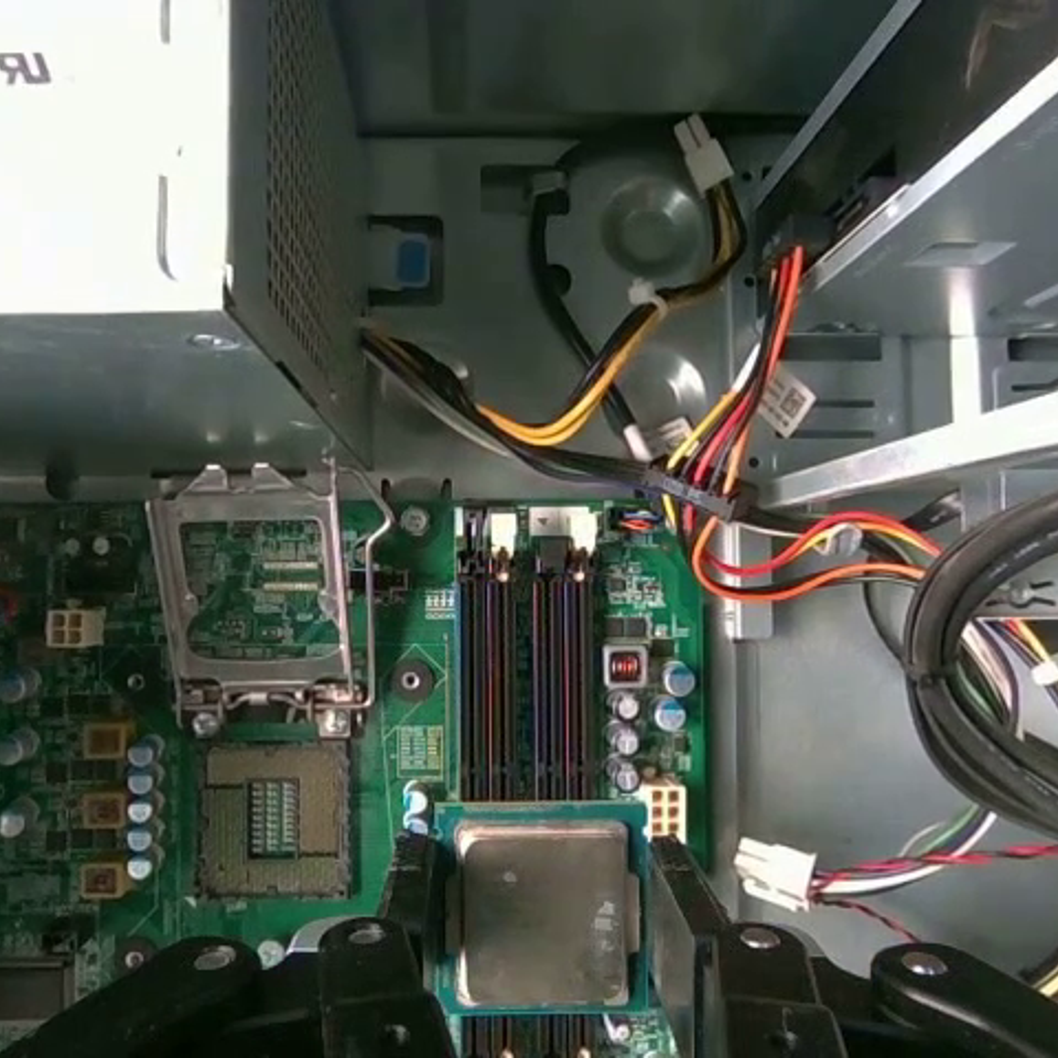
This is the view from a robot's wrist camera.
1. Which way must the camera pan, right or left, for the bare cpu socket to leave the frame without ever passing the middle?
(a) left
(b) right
b
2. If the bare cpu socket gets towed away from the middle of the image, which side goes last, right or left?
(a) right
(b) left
a
